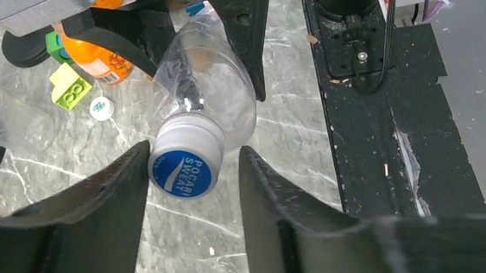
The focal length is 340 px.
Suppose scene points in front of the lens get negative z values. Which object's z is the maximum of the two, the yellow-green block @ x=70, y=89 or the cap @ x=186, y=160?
The cap

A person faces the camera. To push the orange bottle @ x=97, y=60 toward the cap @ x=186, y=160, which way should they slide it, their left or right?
Left

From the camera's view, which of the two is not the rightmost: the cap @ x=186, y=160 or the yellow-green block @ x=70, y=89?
The yellow-green block

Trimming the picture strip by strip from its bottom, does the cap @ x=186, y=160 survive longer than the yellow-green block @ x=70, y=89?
No

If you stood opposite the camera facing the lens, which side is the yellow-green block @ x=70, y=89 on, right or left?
Right

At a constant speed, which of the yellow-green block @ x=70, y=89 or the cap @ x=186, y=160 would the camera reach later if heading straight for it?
The yellow-green block

